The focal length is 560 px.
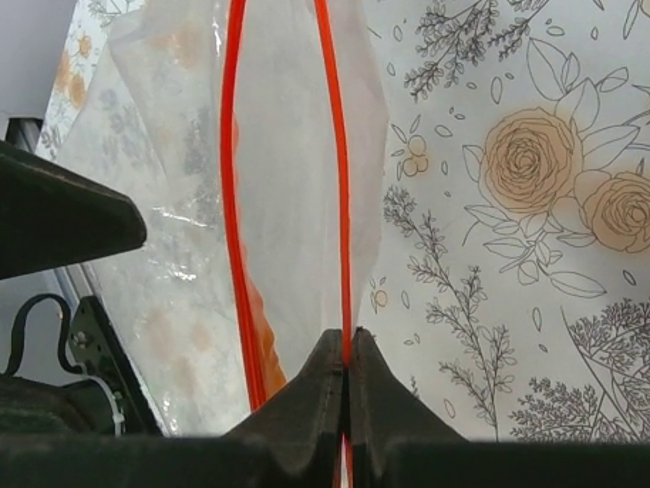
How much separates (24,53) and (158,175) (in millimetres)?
238

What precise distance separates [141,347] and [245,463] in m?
0.430

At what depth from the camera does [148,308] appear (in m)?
0.422

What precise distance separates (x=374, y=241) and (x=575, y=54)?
0.116 m

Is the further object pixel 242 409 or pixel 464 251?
pixel 242 409

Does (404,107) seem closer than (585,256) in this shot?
No

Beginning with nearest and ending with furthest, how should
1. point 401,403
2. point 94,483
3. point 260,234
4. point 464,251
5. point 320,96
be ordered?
point 94,483
point 401,403
point 464,251
point 320,96
point 260,234

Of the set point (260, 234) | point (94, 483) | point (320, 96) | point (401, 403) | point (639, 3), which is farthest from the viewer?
point (260, 234)

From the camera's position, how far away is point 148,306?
1.384ft

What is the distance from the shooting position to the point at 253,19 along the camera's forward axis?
12.65 inches

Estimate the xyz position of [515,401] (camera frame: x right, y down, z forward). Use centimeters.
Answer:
(7.6, 6.3, 21.7)

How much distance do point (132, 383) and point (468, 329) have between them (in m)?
0.318

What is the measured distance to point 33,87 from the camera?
55.7cm

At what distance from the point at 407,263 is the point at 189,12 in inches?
8.76

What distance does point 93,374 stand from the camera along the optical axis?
47.1 cm

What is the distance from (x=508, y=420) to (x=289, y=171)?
0.175 m

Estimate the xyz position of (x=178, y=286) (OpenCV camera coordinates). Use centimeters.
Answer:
(-10.1, 3.0, 39.0)

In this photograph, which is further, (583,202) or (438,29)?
(438,29)

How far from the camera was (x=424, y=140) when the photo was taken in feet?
0.787

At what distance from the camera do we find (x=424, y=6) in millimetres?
236

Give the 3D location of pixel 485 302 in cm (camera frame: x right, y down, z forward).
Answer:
(6.5, 2.4, 22.4)

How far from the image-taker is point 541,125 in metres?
0.203

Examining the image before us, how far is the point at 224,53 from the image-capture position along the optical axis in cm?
33.4
